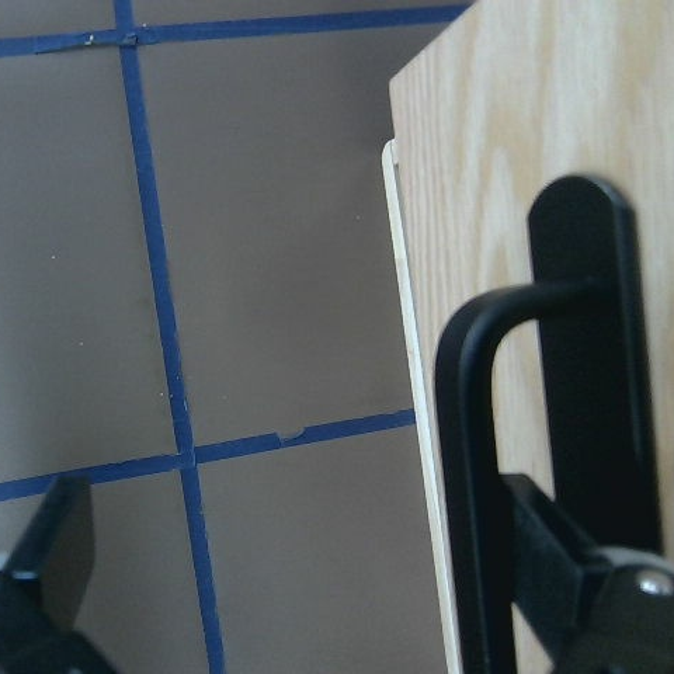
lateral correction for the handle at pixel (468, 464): Right.
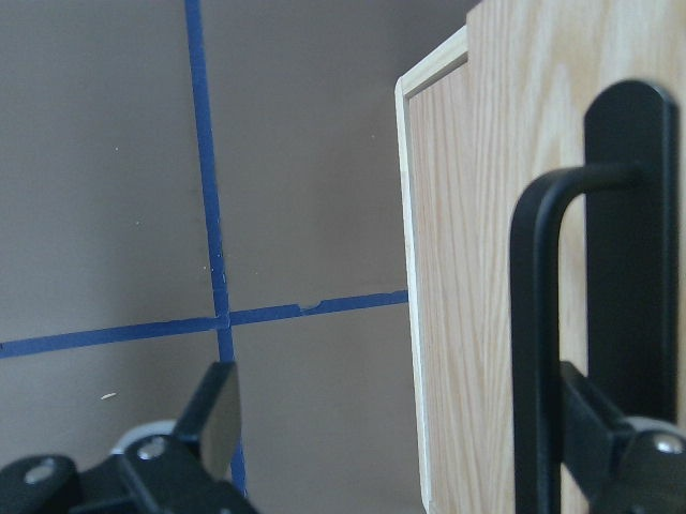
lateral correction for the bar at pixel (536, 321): Right.
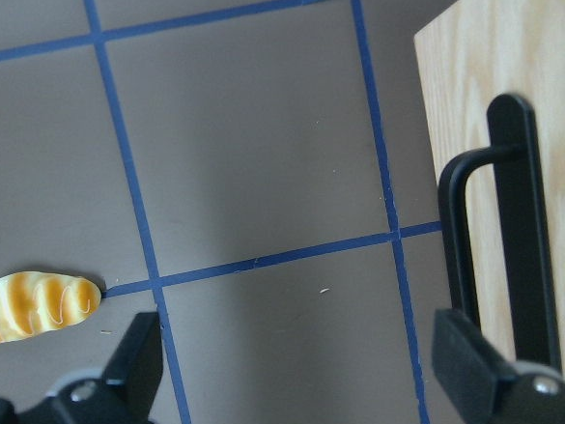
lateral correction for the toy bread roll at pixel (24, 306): Left.
